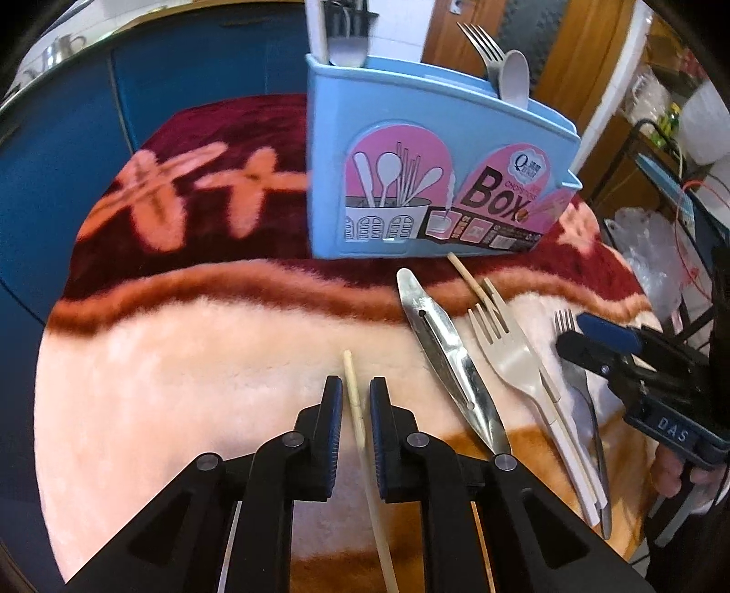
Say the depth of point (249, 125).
Approximately 24.0 cm
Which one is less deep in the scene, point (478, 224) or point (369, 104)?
Point (369, 104)
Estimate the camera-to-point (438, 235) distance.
Approximately 15.3 cm
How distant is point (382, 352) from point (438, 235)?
Approximately 7.5 cm
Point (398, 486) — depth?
Approximately 6.5 cm
